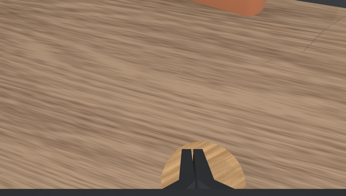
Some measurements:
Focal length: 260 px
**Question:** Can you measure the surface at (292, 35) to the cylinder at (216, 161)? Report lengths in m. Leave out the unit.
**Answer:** 0.101

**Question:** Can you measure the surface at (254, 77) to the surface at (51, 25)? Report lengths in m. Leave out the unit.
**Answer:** 0.160

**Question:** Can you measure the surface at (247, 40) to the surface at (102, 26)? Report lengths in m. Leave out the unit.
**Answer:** 0.108

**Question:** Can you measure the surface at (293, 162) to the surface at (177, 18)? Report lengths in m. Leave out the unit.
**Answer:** 0.124

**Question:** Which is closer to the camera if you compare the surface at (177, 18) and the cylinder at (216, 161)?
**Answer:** cylinder at (216, 161)

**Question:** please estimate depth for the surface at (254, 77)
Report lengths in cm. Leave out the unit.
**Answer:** 17.0

